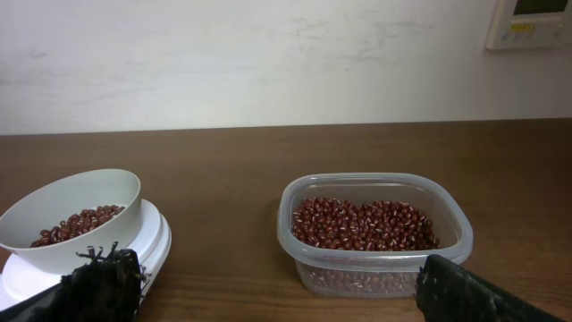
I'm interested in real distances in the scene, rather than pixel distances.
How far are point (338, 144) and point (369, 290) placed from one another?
0.32 meters

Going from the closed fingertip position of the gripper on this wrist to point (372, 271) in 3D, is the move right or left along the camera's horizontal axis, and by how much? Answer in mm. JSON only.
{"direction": "right", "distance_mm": 67}

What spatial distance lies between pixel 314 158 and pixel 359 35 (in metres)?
0.25

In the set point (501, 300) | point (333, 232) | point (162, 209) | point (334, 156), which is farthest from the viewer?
point (334, 156)

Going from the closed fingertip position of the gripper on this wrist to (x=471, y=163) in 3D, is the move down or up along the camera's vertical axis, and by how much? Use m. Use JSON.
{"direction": "up", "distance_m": 0.030}

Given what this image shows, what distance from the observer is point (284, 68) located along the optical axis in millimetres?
570

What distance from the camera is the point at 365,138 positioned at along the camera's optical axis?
55.5cm

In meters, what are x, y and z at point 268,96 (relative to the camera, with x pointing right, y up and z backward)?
(-0.031, 0.132, -0.599)

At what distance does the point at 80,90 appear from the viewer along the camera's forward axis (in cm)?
61.5

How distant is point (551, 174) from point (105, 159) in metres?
0.73

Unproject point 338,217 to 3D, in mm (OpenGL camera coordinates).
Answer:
(55, -57, -290)

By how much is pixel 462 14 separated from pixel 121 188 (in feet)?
1.98

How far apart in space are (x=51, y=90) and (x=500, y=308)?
80.1cm

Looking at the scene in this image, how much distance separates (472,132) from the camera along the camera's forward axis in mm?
550

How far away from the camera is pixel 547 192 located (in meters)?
0.39

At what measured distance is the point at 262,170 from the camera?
475mm

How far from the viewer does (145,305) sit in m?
0.27

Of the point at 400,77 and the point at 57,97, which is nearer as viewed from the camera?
the point at 400,77

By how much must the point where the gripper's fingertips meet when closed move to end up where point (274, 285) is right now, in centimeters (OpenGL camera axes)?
(-0.8, -8.8, -18.9)

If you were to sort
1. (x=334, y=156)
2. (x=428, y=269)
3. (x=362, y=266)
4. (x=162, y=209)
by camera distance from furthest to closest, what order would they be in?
(x=334, y=156)
(x=162, y=209)
(x=362, y=266)
(x=428, y=269)

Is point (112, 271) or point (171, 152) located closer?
point (112, 271)

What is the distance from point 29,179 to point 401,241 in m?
0.59

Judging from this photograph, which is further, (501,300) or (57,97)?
(57,97)

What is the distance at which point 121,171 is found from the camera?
12.61 inches

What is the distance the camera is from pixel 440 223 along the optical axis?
10.58 inches

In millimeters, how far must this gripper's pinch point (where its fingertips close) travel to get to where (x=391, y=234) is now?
205

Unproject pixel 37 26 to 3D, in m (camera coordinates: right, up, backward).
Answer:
(-0.476, 0.259, -0.557)
